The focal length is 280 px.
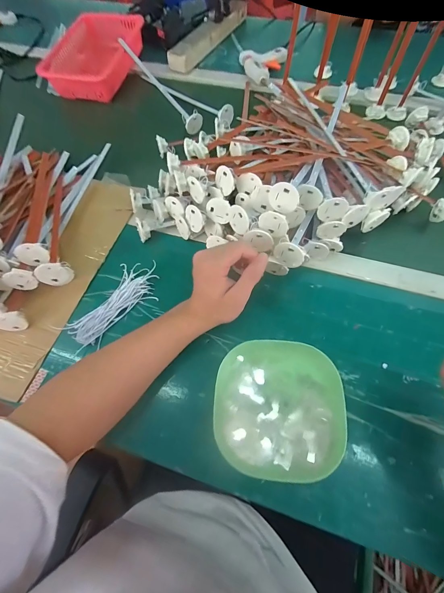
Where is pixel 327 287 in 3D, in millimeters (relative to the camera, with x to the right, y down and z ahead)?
(151, -13, 395)

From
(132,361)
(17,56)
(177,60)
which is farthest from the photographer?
(17,56)

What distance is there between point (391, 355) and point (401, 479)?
13.4 cm

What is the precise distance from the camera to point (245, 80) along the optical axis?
0.66 metres

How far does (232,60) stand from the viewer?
0.72m

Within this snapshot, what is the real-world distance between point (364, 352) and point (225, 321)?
185 mm

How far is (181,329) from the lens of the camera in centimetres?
33.7

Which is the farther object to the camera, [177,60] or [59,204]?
[177,60]

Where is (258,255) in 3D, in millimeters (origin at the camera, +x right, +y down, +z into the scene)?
(41, -47, 316)

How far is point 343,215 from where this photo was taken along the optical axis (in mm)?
369

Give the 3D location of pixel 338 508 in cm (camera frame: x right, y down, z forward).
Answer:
(12.3, 22.4, 29.3)

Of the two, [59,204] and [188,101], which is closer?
[59,204]

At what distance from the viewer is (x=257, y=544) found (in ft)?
1.37

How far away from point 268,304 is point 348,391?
0.15m

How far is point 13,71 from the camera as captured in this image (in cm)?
73.5

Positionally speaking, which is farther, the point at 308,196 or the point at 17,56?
the point at 17,56

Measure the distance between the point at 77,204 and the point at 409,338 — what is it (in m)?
0.55

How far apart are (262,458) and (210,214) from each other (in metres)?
0.32

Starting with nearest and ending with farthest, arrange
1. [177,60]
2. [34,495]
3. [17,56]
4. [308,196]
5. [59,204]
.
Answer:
[34,495] < [308,196] < [59,204] < [177,60] < [17,56]

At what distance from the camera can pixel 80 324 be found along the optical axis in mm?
378

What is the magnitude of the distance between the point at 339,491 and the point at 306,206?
0.34 m

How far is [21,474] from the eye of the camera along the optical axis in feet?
0.73

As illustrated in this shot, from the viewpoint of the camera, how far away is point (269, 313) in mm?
389
